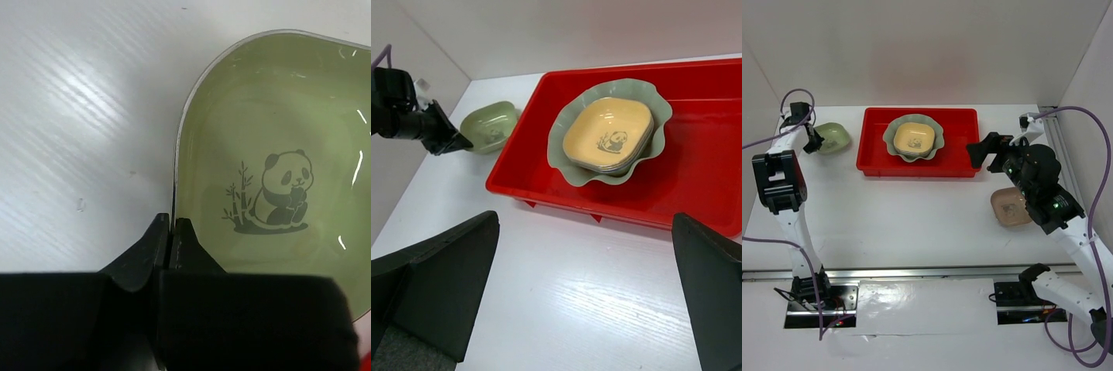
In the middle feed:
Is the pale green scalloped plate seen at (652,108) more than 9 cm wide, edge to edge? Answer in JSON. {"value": true}
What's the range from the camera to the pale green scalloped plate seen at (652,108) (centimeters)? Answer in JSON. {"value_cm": 52.8}
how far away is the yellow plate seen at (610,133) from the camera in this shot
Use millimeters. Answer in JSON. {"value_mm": 569}
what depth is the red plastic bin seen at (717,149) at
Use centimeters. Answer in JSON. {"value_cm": 50.1}
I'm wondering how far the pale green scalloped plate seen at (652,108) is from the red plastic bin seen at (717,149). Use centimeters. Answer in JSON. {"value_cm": 12.6}
